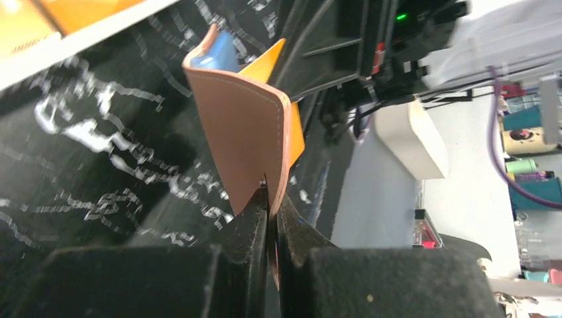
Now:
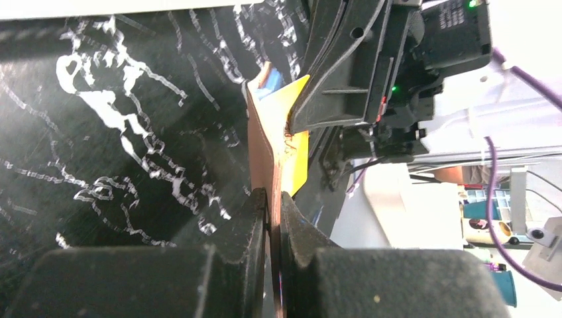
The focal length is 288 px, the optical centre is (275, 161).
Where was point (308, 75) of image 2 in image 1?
moved
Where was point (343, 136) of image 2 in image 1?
[342, 86]
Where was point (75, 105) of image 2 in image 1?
[62, 141]
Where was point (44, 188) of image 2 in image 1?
[58, 218]
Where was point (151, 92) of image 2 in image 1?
[127, 107]
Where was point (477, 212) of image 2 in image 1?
[518, 123]
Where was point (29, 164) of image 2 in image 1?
[40, 202]
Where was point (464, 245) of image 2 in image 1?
[506, 159]
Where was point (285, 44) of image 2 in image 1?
[259, 7]
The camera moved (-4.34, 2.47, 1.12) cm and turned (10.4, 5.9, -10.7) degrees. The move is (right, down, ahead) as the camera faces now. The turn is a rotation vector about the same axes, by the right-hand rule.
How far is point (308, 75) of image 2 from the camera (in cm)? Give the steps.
In image 1: it moved, so can't triangulate
Estimated depth ~ 18.3 cm
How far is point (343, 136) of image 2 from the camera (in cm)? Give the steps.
In image 1: (342, 86)
Lens distortion: small
With the camera's turn undone = (342, 86) rotated by (-10.4, -5.9, 10.7) degrees = (317, 151)
Parallax in x = 317 - 343 = -26 px
Pixels from centre = 317 - 275 = 42 px
Depth = (focal length * move right - pixels from centre * move ahead) / parallax = (288 * (-4.34) - 42 * 1.12) / (-26) = (-1249.92 - 47.04) / (-26) = -1296.96 / (-26) = 49.9 cm
